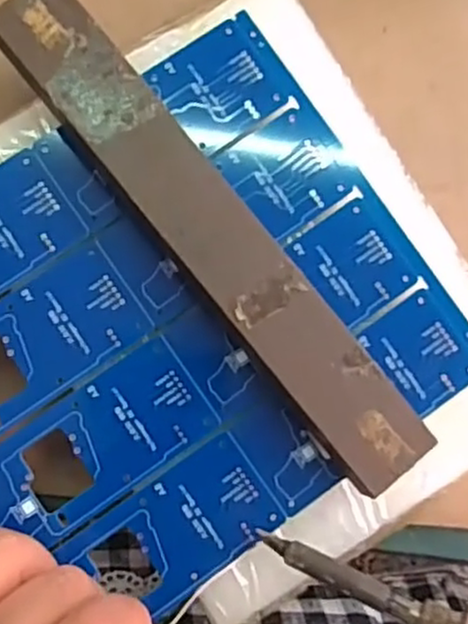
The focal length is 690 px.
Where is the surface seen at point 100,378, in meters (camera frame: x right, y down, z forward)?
(-0.048, 0.024, 0.239)

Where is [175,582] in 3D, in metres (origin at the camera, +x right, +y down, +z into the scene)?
(-0.021, 0.094, 0.235)

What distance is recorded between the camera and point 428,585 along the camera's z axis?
1.002ft

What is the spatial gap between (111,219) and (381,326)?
0.11 m

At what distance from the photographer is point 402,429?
0.24m

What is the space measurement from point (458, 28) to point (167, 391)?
199 mm

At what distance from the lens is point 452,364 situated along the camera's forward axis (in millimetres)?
260

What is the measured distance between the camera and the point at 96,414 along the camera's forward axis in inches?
9.33

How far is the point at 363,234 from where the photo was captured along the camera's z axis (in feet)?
0.86

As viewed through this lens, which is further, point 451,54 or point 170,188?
point 451,54

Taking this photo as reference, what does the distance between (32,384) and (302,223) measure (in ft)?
0.37

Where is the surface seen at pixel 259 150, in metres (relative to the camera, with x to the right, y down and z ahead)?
(0.009, -0.060, 0.258)

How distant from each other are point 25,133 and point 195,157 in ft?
0.21

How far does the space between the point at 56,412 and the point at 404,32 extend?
21.1 cm

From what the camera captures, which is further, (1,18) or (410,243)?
(410,243)

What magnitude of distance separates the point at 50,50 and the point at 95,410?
0.12 meters

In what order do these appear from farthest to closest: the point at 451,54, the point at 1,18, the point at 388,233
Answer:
the point at 451,54 > the point at 388,233 > the point at 1,18

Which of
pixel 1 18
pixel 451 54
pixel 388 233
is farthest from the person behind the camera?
pixel 451 54

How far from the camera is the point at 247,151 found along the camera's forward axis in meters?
0.26

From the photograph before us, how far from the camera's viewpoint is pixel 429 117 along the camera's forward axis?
0.973ft

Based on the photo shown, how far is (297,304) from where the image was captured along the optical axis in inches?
9.35

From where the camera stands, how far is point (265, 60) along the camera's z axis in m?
0.26
